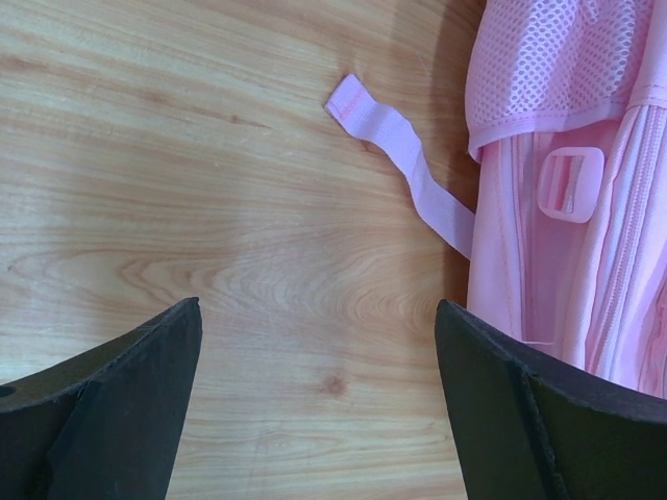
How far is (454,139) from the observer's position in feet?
0.945

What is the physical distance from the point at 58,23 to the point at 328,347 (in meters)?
0.205

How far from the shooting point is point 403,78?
0.877ft

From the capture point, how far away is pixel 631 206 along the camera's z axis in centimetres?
19.4

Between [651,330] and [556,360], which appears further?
[651,330]

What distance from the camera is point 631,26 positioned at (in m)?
0.196

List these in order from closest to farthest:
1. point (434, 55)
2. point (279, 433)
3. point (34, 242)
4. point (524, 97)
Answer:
point (34, 242), point (524, 97), point (279, 433), point (434, 55)

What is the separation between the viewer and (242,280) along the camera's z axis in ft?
0.769

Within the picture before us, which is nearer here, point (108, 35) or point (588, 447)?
point (588, 447)

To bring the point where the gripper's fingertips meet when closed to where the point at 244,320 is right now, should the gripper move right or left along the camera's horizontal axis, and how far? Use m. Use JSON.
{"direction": "left", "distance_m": 0.042}

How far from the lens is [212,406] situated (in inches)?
9.17

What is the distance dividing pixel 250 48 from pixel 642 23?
17.6 centimetres

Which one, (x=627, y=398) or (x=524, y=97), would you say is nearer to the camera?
(x=627, y=398)

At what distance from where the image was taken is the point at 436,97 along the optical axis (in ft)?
0.914

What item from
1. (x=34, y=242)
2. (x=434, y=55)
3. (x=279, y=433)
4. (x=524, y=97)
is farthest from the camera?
(x=434, y=55)

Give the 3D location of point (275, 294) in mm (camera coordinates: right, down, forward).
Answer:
(-31, 24, 243)

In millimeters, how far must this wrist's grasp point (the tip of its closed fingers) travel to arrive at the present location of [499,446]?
71

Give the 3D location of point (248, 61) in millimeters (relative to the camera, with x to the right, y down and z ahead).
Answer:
(-43, -95, 226)

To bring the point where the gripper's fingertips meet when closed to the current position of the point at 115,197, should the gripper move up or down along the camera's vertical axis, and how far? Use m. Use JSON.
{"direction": "up", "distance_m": 0.043}

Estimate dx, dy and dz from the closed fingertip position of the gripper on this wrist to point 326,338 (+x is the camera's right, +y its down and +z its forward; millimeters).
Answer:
(1, 32, 110)

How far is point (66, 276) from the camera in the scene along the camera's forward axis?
0.647ft

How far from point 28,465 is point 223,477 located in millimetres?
204

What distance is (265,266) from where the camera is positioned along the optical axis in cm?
23.9

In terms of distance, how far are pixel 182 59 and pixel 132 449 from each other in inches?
7.12

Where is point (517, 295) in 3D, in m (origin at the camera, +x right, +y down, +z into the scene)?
(0.098, 0.024, 0.243)

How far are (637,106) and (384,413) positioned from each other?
210 millimetres

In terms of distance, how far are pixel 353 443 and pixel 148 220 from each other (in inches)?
6.99
